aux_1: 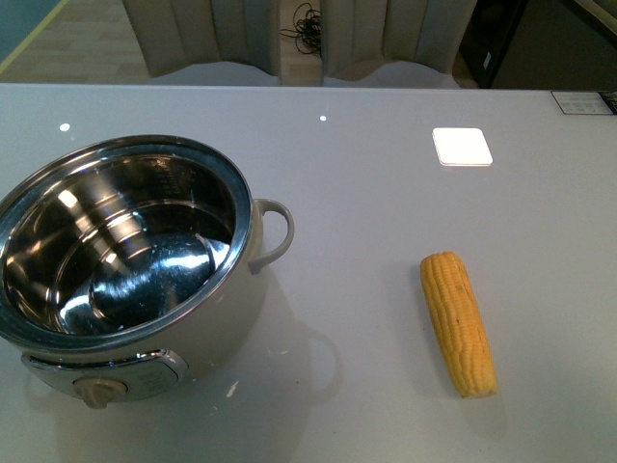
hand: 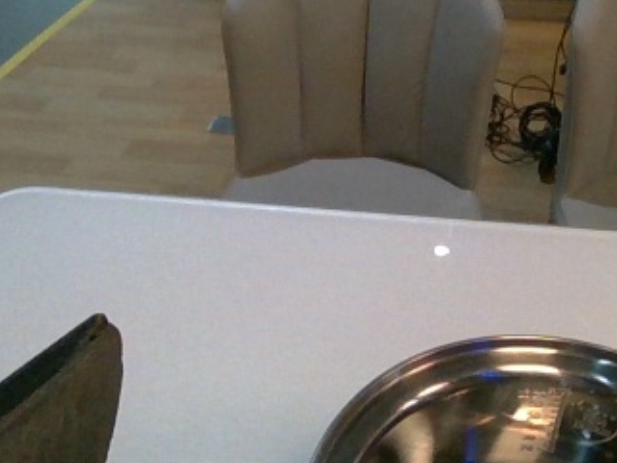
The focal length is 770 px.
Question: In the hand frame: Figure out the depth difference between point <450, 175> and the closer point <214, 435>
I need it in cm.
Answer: 83.1 centimeters.

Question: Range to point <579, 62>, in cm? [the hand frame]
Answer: 123.4 centimeters.

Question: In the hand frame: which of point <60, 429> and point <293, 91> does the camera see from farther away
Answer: Point <293, 91>.

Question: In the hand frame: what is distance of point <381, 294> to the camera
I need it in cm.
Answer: 68.6 centimeters.

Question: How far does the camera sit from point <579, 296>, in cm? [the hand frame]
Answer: 68.2 centimeters.

